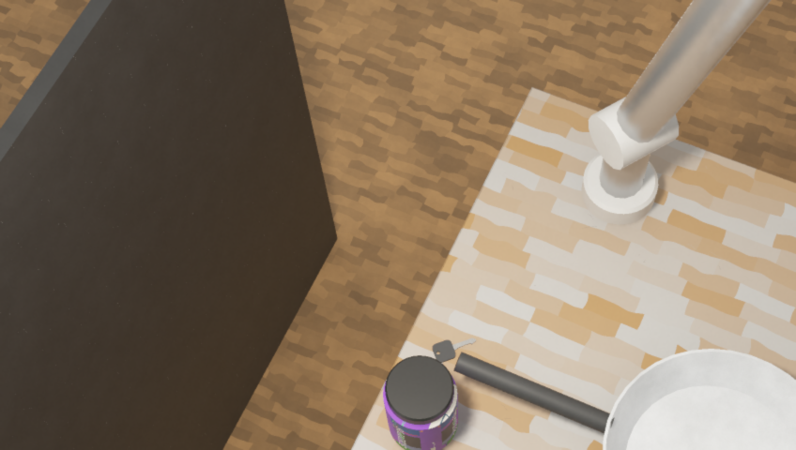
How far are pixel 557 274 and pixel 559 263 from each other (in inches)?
0.53

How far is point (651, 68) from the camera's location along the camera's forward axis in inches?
44.62

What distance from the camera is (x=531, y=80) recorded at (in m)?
2.390

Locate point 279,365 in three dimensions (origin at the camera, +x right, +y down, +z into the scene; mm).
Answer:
(-210, 248, 2155)

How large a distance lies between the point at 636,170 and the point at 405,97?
43.44 inches

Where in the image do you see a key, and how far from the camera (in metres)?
(449,349), 1.350 metres

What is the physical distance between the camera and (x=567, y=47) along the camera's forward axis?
95.28 inches

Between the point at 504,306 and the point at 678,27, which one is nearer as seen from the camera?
the point at 678,27

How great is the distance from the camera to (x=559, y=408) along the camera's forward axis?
1264 millimetres

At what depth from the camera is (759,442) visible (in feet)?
4.216

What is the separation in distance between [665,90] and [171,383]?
91.6 cm

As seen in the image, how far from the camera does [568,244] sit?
4.602 feet

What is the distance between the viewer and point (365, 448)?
130.8cm

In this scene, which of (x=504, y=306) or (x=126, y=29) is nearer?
(x=126, y=29)

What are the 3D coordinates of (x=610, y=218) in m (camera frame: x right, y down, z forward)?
(0.243, -0.007, 1.398)

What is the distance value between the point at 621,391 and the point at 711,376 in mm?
96

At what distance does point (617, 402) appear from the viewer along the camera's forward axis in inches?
49.99

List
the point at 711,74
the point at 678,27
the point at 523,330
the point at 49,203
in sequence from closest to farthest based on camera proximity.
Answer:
1. the point at 678,27
2. the point at 49,203
3. the point at 523,330
4. the point at 711,74
